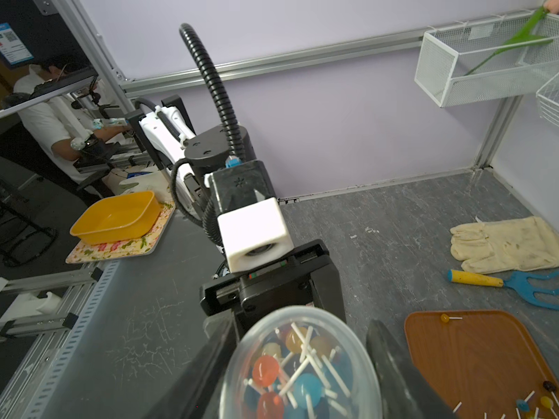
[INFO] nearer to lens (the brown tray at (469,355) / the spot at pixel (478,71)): the brown tray at (469,355)
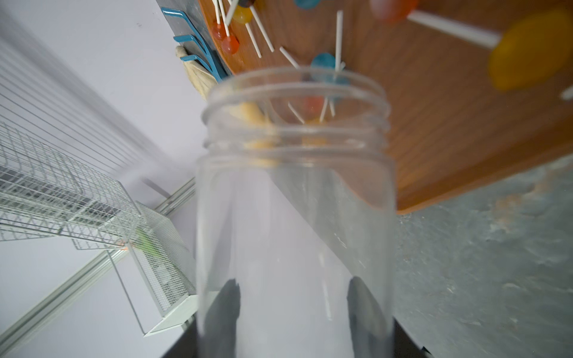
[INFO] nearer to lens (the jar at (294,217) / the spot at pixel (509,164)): the jar at (294,217)
